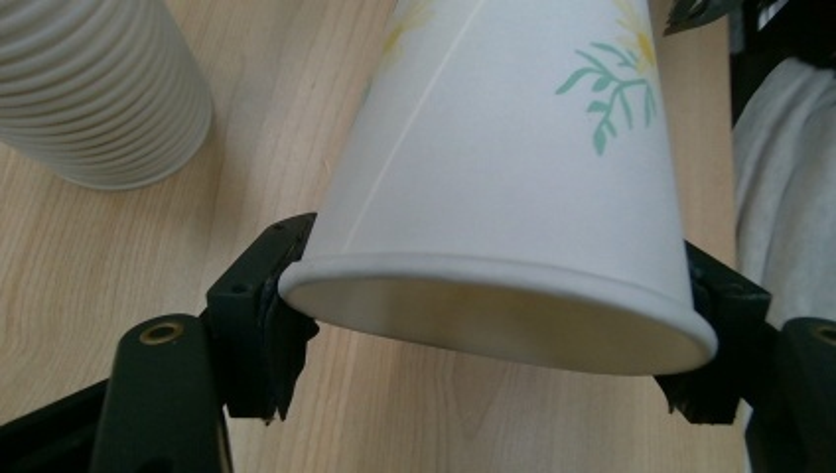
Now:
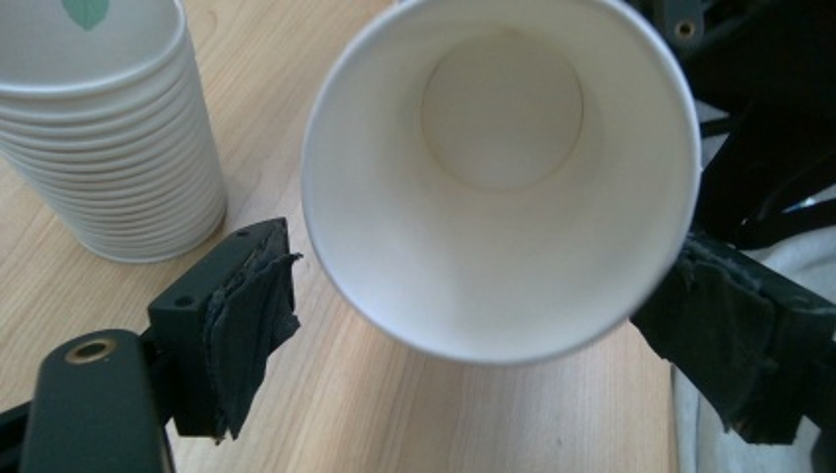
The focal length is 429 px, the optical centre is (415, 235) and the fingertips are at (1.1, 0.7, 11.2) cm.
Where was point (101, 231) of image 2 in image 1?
[80, 163]
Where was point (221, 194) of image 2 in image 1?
[204, 90]
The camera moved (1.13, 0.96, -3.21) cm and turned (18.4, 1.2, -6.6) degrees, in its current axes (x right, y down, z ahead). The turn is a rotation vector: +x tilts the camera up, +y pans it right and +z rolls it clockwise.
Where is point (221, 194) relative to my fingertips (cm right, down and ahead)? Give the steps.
Same point in image 1: (204, 90)
Lens distortion: small
With the camera's turn undone = (204, 90) rotated by (-18.4, -1.2, 6.6) degrees = (216, 210)
Disparity in y = 210 - 194 = 16 px
Pixels from centre = 210 - 235 = -25 px
Depth = (focal length * move down - pixels from centre * move ahead) / disparity = (429 * 0.96 - (-25) * (-3.21)) / 16 = (411.84 - 80.25) / 16 = 331.59 / 16 = 20.7 cm
Right of the camera = (x - centre x) * depth / focal length = (221 - 415) * 20.7 / 429 = -9.4 cm
Down from the camera = (y - centre y) * depth / focal length = (194 - 235) * 20.7 / 429 = -2.0 cm
Offset = (right, down, depth) - fingertips = (-9.4, -2.0, 20.7) - (1.1, 0.7, 11.2) = (-10.5, -2.7, 9.5) cm
Between the fingers? no
